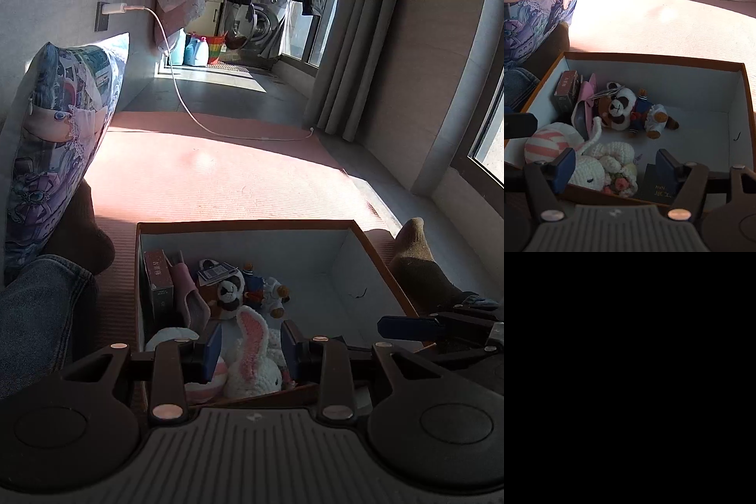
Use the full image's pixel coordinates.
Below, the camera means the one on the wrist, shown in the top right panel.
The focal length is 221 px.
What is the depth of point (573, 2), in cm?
52.6
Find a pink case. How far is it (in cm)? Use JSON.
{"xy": [587, 94], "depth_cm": 33.9}
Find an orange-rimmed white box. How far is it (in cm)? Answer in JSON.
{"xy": [747, 91], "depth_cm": 25.3}
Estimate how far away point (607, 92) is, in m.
0.35
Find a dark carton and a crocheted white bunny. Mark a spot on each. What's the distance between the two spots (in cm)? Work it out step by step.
Dark carton: pixel (566, 90), depth ≈ 33.4 cm
Crocheted white bunny: pixel (591, 168), depth ≈ 23.8 cm
Offset in the image plane ≈ 10.7 cm
Depth offset = 33.4 − 23.8 = 9.6 cm
Total distance = √(offset in the image plane² + depth offset²) = √(10.7² + 9.6²) = 14.4 cm
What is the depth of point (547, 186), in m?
0.07
